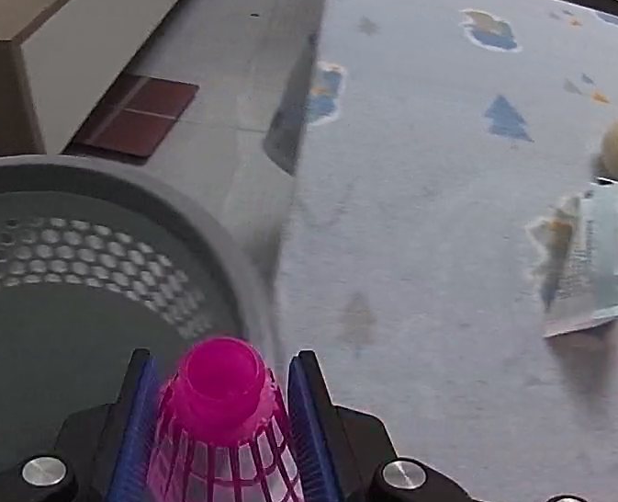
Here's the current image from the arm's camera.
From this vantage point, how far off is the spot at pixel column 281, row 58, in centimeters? That's 128.2 centimeters.
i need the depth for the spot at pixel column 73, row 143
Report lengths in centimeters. 98.6 centimeters.
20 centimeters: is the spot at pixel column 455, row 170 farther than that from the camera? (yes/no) Yes
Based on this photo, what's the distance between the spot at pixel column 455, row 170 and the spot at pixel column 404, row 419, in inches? 6.7 inches or so.
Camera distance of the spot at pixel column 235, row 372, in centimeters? 10.3 centimeters from the camera.
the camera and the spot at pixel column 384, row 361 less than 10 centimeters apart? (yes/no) No
